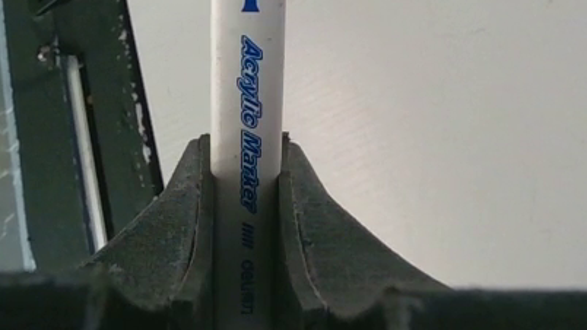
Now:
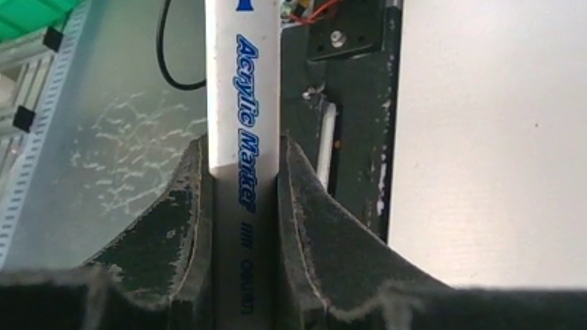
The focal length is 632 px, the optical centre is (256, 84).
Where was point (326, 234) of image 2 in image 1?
on the gripper
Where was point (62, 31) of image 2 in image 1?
out of view
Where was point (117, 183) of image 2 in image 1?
out of view
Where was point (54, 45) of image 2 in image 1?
out of view
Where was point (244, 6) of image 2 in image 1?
moved
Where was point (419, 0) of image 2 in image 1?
out of view
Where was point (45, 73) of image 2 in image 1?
out of view
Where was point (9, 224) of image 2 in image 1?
out of view
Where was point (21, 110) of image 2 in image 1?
out of view
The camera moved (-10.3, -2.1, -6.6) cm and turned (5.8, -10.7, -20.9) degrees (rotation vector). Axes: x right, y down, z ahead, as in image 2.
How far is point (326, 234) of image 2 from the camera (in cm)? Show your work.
Match in image 1: it moves with the camera, so can't triangulate
Depth ≈ 9.2 cm
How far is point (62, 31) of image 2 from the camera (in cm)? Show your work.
Match in image 1: out of view, so can't triangulate
Depth ≈ 88.5 cm
